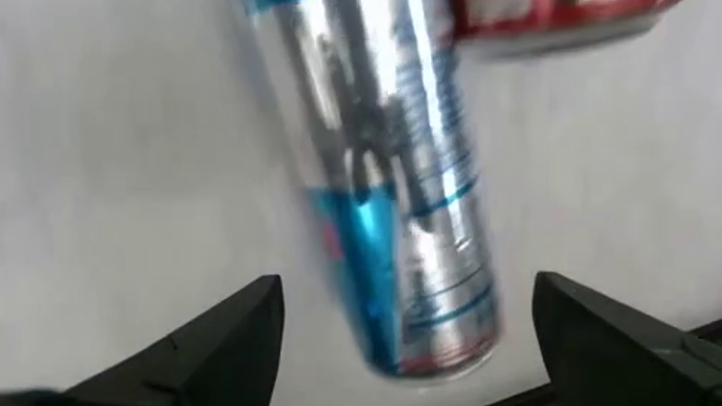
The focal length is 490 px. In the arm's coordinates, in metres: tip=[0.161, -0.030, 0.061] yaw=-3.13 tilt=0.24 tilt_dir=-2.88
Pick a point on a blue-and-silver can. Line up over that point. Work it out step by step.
Blue-and-silver can: at (387, 194)
Spot straight below the gripper: (378, 265)
Error right in the image ≈ 0.001 m
Error up in the image ≈ 0.020 m
Image right, in the arm's axes = (cos(yaw), sin(yaw)) = (cos(-3.13), sin(-3.13)) = (-1.000, -0.012)
Image up, in the arm's axes = (-sin(yaw), cos(yaw)) = (0.012, -1.000)
Move = error right × image right + error up × image up = 0.001 × (-1.000, -0.012) + 0.020 × (0.012, -1.000) = (-0.001, -0.020) m
Target = tip + move = (0.161, -0.030) + (-0.001, -0.020) = (0.160, -0.050) m
Distance to move = √((-0.001)² + (-0.020)²) = 0.02002 m
Already lined up (within 0.02 m)? 0.02002 ≥ 0.02, so no
